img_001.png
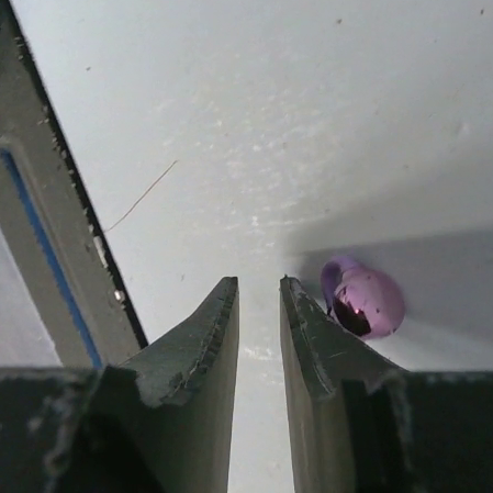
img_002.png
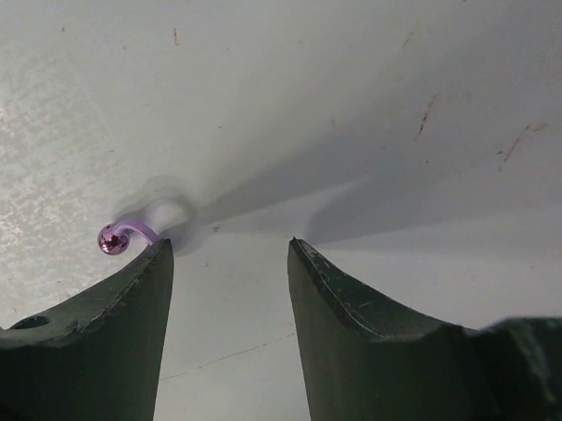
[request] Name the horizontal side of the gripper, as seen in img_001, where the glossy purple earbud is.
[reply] right
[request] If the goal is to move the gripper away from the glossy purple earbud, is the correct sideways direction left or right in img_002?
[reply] right
